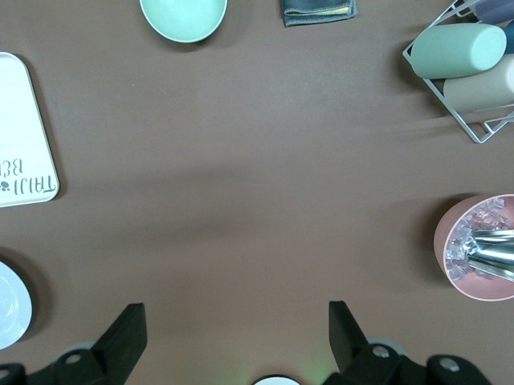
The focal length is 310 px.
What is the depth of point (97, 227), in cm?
60.8
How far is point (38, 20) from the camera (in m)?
0.53
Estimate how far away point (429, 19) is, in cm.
53.2
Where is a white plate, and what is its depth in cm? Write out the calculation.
Position in the image: (29, 180)
Endpoints: (29, 76), (29, 203)
Apparent size = 203 − 76 = 127 px
Physical size ≈ 23.3 cm
Depth = focal length × physical size ÷ apparent size = 310 × 23.3 ÷ 127 = 56.9 cm
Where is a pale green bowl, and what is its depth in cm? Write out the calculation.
Position in the image: (182, 20)
Endpoints: (148, 21), (221, 21)
Apparent size = 221 − 148 = 73 px
Physical size ≈ 11.5 cm
Depth = focal length × physical size ÷ apparent size = 310 × 11.5 ÷ 73 = 48.8 cm
